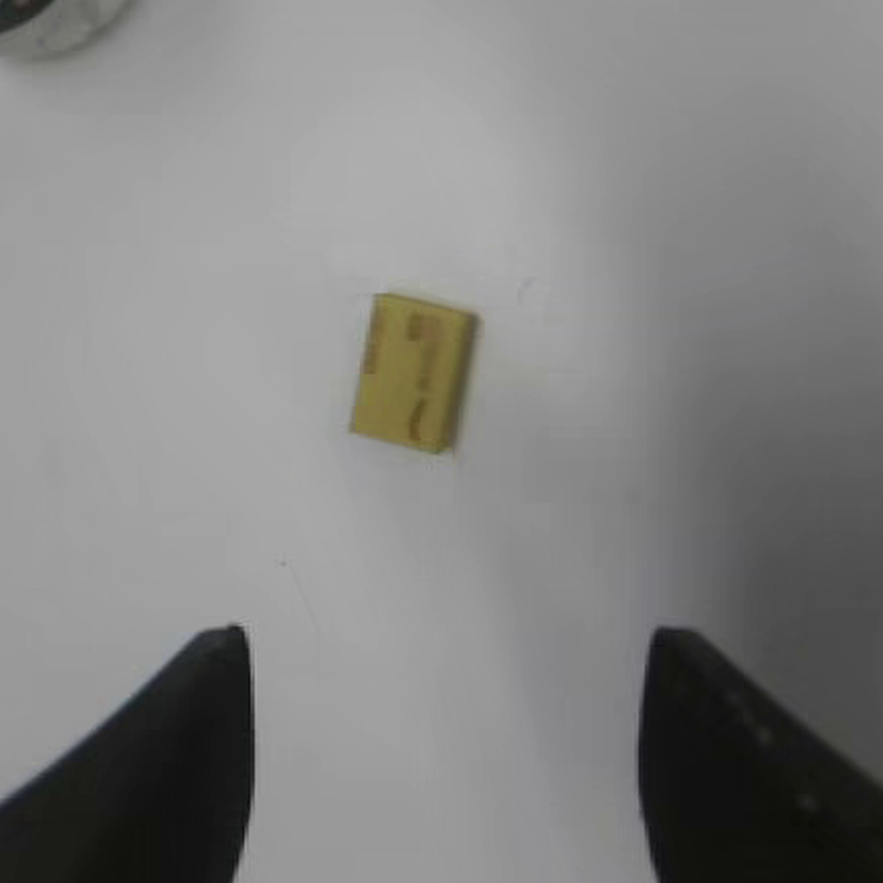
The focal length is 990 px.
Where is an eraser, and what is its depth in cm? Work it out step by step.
Pixel: (415, 372)
Endpoints: (400, 445), (428, 301)
Apparent size = √((428 − 400)² + (445 − 301)²) = 147 px
Physical size ≈ 3.2 cm
Depth = focal length × physical size ÷ apparent size = 990 × 3.2 ÷ 147 = 21.6 cm
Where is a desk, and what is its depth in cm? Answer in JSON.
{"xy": [441, 675], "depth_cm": 23.0}
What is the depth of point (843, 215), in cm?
20.1
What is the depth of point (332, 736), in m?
0.238
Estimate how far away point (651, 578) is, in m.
0.217
